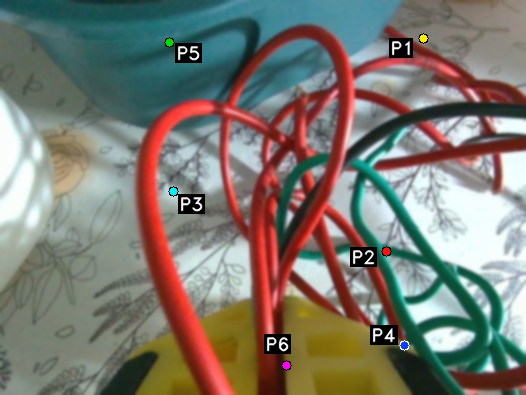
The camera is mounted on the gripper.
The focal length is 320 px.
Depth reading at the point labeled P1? 6.0 inches or so.
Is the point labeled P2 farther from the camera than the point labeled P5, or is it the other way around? The point labeled P2 is further away.
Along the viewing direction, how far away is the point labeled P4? About 2.5 inches.
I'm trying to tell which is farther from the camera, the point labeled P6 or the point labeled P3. The point labeled P3 is more distant.
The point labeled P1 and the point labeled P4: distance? Close to 5.8 inches.
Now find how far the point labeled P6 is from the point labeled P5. Roughly 3.0 inches in a straight line.
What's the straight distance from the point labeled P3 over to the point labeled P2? It comes to 3.2 inches.
